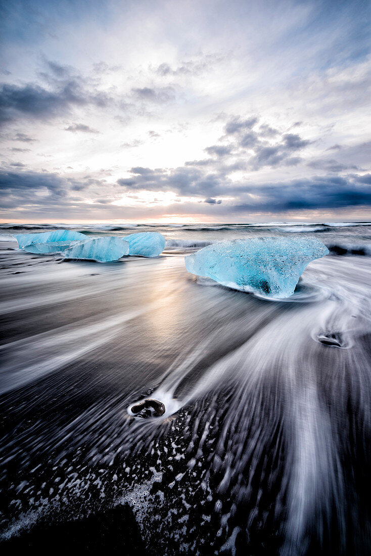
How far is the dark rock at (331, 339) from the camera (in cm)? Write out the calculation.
Edges: (318, 340), (342, 340)
Physical size ≈ 13.4 cm
Size in the image = 342 - 318 = 24 px
Focal length ≈ 220 px
Distance from the camera = focal length * physical size / size in the image = 220 * 13.4 / 24 = 122.8 cm
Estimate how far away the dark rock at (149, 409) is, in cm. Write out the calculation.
Edges: (130, 410), (165, 406)
Physical size ≈ 12.0 cm
Size in the image = sqrt((165 - 130)^2 + (410 - 406)^2) = 35 px
Distance from the camera = focal length * physical size / size in the image = 220 * 12.0 / 35 = 75.4 cm
